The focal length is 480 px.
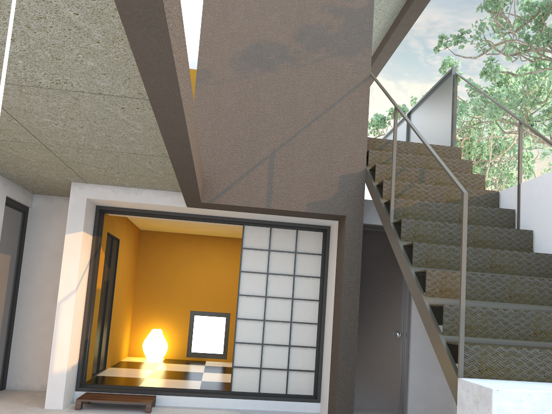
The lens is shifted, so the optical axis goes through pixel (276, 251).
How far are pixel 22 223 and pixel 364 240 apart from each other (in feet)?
12.5

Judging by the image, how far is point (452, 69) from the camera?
5539 mm

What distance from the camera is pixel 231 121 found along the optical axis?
15.2 feet

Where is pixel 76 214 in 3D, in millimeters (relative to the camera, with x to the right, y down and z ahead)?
(-1967, -371, 4688)

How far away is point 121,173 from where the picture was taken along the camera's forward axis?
425 cm

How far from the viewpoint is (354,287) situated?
182 inches

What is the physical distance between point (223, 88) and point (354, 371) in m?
3.02

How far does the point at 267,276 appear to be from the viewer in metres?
5.30

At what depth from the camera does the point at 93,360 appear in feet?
18.0

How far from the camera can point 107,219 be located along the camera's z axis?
5.61 m

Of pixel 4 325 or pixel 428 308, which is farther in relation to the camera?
pixel 4 325

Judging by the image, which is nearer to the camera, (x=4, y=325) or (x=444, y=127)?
(x=4, y=325)

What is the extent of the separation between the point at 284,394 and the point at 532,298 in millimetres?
2826

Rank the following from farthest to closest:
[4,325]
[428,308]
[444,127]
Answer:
[444,127] > [4,325] > [428,308]

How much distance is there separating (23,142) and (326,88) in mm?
2820

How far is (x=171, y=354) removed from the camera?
7.71 meters

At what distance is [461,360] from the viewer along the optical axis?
8.64 feet

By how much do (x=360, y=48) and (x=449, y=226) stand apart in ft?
7.38

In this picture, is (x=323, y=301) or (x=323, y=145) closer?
(x=323, y=145)

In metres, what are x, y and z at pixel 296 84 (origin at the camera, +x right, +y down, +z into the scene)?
(0.21, -1.68, 4.76)

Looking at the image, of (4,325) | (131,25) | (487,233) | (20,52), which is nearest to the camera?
(131,25)

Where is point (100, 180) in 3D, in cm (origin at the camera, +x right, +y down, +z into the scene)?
(-168, -68, 457)

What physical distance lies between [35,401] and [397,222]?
3.90m
